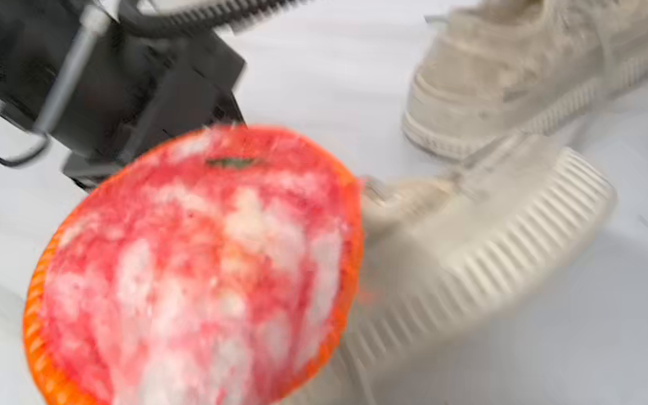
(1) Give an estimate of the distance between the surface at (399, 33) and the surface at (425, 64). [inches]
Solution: 9
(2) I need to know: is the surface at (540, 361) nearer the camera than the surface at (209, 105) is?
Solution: no
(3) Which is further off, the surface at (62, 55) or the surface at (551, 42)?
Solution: surface at (551, 42)
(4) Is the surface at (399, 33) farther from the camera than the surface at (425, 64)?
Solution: yes
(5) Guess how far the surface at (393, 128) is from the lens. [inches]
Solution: 19
